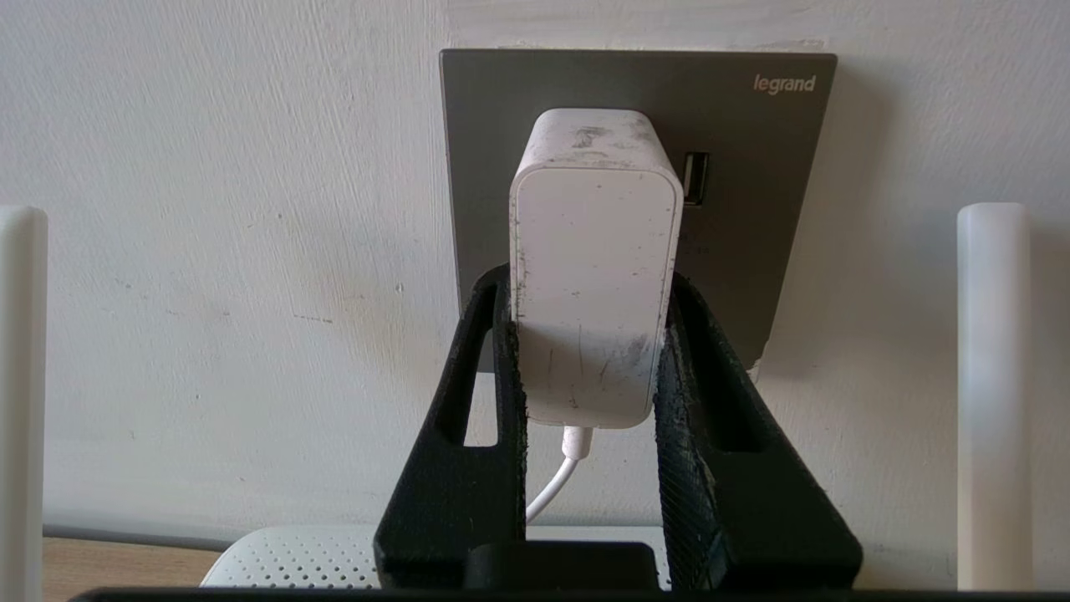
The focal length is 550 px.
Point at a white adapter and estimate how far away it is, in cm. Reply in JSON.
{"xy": [596, 195], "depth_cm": 9.7}
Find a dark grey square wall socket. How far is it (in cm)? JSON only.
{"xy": [730, 103], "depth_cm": 12.9}
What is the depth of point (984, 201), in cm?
14.1
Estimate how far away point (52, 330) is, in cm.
20.2
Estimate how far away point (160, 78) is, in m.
0.152
